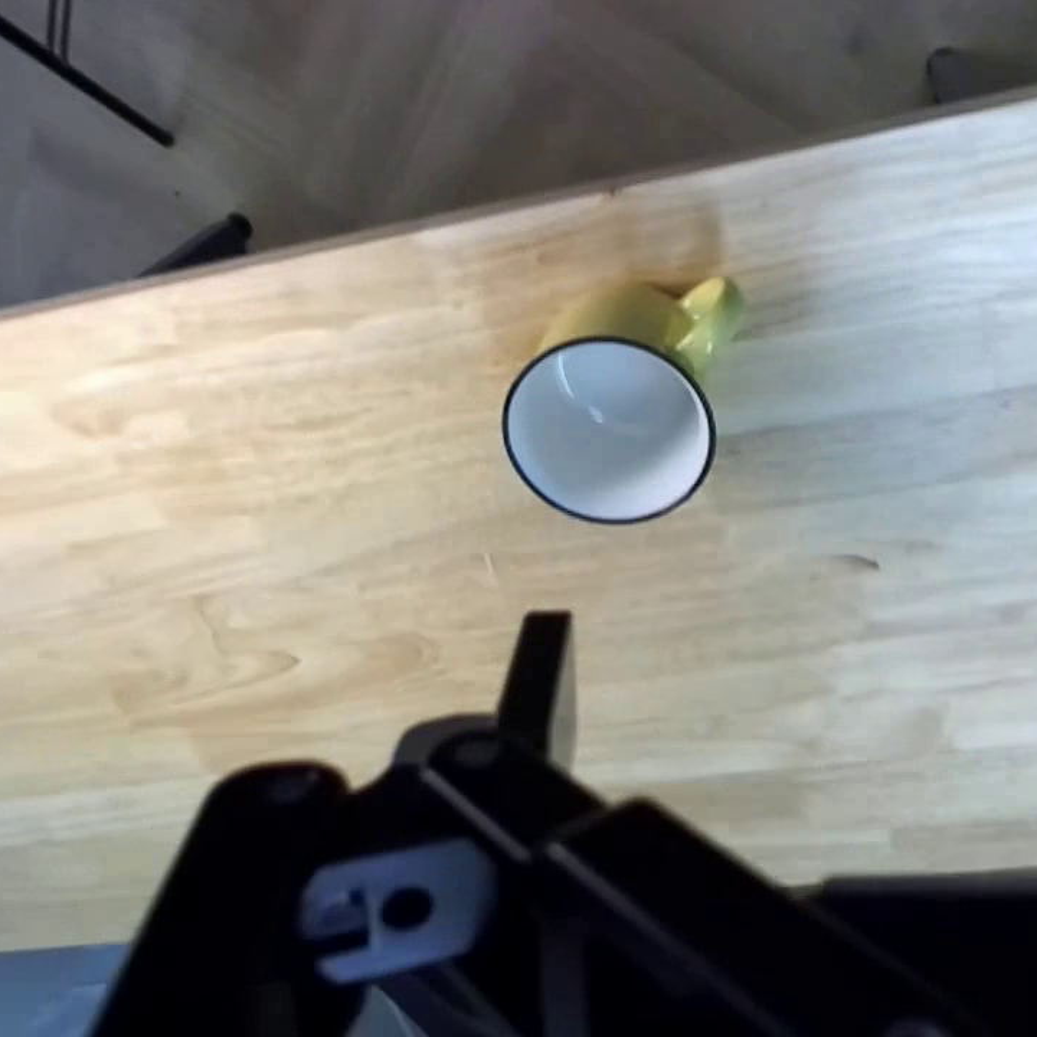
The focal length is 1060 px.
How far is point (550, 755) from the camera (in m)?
0.128
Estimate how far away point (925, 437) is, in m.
0.559
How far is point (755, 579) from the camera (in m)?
0.619
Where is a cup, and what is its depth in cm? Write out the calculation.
Pixel: (605, 422)
Opposite edges: (591, 520), (638, 285)
Size in pixels = sqrt((638 - 591)**2 + (520 - 285)**2) = 240 px
True size ~ 11.6 cm
Distance from the camera = focal length * true size / size in pixels = 1060 * 11.6 / 240 = 51.2 cm
